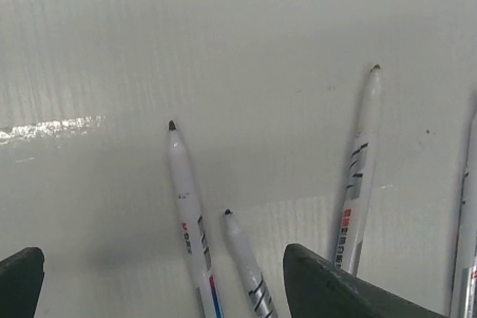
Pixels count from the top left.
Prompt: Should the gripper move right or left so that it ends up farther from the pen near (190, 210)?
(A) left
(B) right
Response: (A)

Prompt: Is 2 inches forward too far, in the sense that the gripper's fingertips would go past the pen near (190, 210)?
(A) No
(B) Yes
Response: (B)

